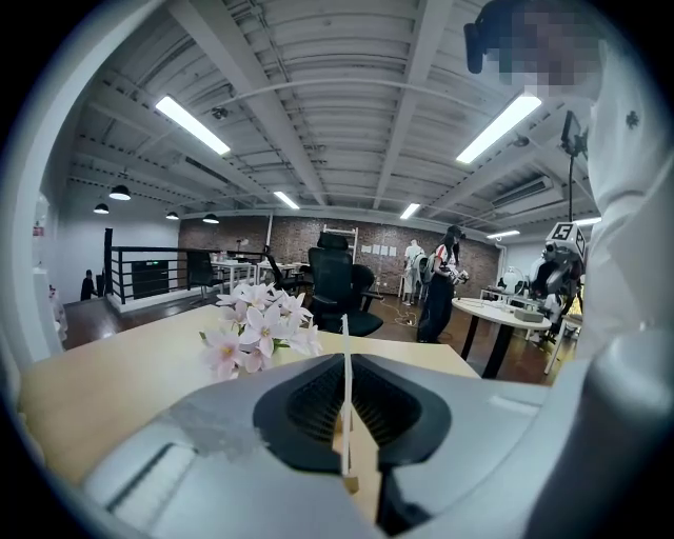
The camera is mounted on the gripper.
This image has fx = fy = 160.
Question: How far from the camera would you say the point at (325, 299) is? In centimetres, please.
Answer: 109 centimetres

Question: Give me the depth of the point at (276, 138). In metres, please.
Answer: 1.65 metres

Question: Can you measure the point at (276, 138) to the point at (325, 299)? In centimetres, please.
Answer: 217 centimetres

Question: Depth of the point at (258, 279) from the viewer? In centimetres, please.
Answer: 302 centimetres

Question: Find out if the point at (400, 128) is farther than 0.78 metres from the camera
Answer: yes

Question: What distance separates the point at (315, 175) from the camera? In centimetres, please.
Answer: 303 centimetres

